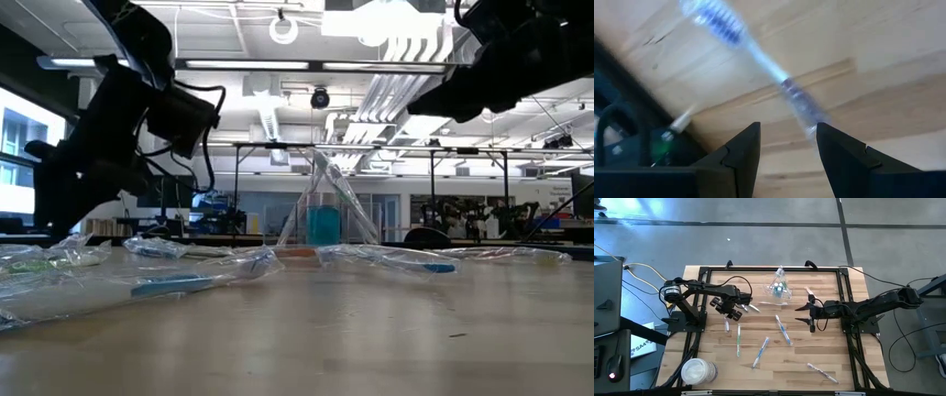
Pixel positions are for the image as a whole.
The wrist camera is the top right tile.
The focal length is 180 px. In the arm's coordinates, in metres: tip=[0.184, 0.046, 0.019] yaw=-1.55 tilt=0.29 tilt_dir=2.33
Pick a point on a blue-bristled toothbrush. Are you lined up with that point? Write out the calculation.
Blue-bristled toothbrush: at (758, 55)
Spot straight below the gripper: (793, 103)
Gap right in the picture: about -0.026 m
Gap up in the picture: about 0.037 m
Picture right, in the arm's axes = (cos(yaw), sin(yaw)) = (cos(-1.55), sin(-1.55)) = (0.021, -1.000)
Picture up, in the arm's axes = (-sin(yaw), cos(yaw)) = (1.000, 0.021)
Move = gap right * picture right + gap up * picture up = -0.026 * (0.021, -1.000) + 0.037 * (1.000, 0.021) = (0.036, 0.027) m
New position = tip + move = (0.184, 0.046) + (0.036, 0.027) = (0.220, 0.073) m
Distance to move = sqrt(0.036^2 + 0.027^2) = 0.045 m
Lined up (within 0.02 m)? 0.045 >= 0.02, so no
